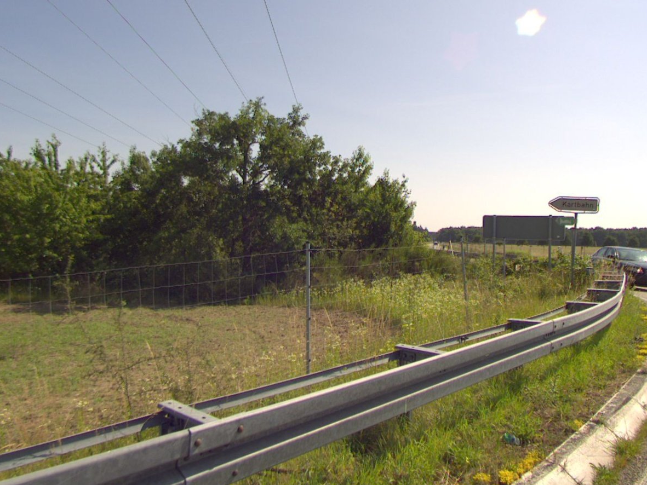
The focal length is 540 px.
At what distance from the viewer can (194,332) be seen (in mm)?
12968

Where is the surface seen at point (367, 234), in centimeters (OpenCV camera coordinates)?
(202, -37, 2550)

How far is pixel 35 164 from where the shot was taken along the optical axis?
20812 mm

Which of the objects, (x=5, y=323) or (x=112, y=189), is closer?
(x=5, y=323)

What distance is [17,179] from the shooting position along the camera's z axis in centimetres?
1811

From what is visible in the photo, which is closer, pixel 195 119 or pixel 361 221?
pixel 195 119

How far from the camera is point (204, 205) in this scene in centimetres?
2272

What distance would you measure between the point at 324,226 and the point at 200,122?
6408 mm

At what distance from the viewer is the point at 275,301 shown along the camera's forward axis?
18.3 meters

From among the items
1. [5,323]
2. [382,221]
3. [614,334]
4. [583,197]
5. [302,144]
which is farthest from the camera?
[382,221]

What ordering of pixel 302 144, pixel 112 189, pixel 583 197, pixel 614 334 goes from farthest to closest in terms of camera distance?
1. pixel 112 189
2. pixel 302 144
3. pixel 583 197
4. pixel 614 334

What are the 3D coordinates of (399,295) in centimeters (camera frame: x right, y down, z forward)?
(225, 153, 1638)

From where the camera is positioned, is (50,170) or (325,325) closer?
(325,325)

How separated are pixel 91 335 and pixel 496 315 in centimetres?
877

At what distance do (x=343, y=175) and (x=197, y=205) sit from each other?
6.41 metres

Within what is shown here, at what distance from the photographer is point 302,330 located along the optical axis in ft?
43.1

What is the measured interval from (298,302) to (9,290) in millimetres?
11252

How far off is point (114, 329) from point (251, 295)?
6.85 metres

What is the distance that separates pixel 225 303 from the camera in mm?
18484

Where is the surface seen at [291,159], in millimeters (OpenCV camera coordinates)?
(-1175, -2922, 19732)

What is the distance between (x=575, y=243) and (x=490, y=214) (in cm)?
321

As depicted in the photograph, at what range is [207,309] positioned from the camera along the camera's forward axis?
55.3ft

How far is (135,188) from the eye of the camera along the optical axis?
24727 mm
